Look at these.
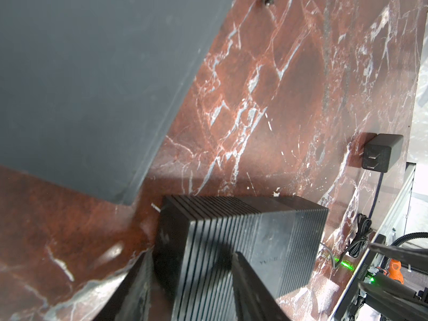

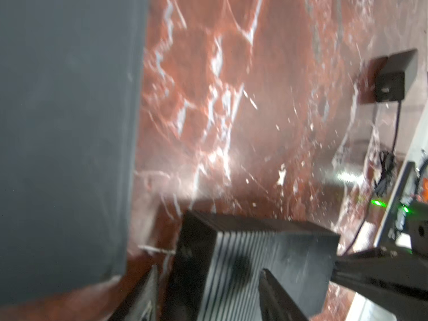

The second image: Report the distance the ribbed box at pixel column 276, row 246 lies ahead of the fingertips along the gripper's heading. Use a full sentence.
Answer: Along the gripper's pointing direction, the ribbed box at pixel column 276, row 246 lies ahead of the fingertips by 0.7 inches.
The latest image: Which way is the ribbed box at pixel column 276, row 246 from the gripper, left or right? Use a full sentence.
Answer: In the photo, the ribbed box at pixel column 276, row 246 is found to the right of the gripper.
